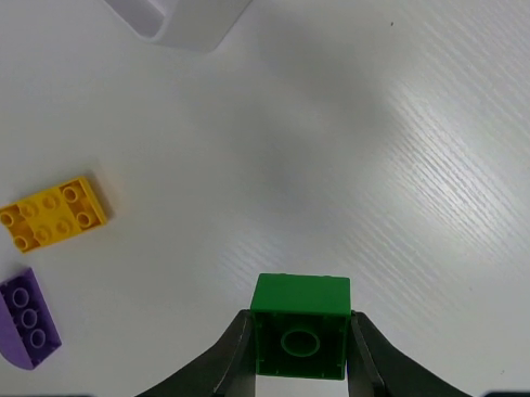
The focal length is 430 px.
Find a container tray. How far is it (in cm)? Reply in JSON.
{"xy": [190, 17], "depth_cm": 17.9}
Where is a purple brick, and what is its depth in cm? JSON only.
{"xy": [22, 318], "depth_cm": 28.4}
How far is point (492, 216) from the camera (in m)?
0.25
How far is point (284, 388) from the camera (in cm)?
31.2
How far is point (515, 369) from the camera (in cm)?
28.8
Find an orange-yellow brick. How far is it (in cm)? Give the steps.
Location: (55, 214)
Opposite edges: (45, 189), (64, 238)
Span in pixels = sqrt((64 - 45)^2 + (238 - 189)^2) = 53 px
Physical span: about 3.1 cm
Distance from the camera = focal length * physical span / span in pixels = 430 * 3.1 / 53 = 25.2 cm
